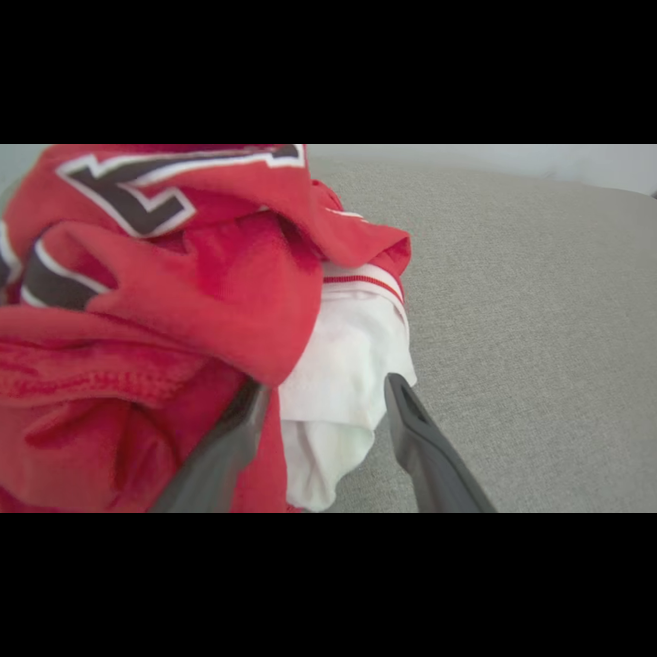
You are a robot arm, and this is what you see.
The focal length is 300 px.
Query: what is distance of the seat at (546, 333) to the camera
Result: 21.5 cm
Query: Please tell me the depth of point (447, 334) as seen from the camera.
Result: 19.3 cm
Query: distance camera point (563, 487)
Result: 15.2 cm
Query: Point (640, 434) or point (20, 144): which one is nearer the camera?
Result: Point (640, 434)
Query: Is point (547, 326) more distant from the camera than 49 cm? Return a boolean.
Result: False
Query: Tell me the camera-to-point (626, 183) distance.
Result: 54.1 cm
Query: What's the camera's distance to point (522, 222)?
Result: 28.8 cm
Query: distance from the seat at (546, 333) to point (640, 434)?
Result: 9.1 cm
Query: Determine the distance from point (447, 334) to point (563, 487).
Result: 11.0 cm
